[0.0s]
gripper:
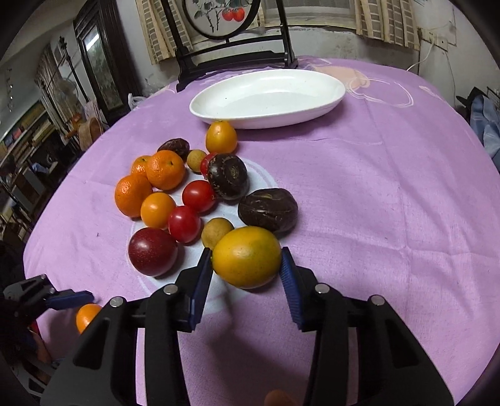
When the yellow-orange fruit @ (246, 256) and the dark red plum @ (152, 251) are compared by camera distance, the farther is the dark red plum.
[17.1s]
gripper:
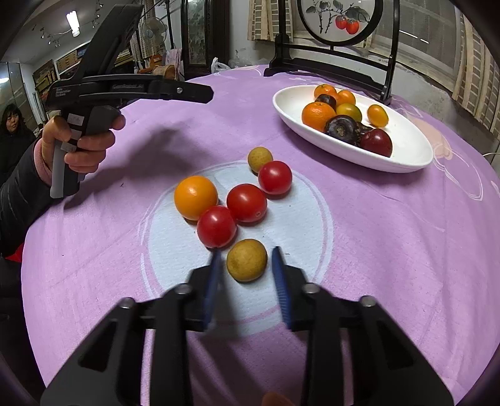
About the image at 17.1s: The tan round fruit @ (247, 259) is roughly 0.027 metres across.
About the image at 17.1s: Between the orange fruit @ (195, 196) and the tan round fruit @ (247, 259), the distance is 0.060 metres.
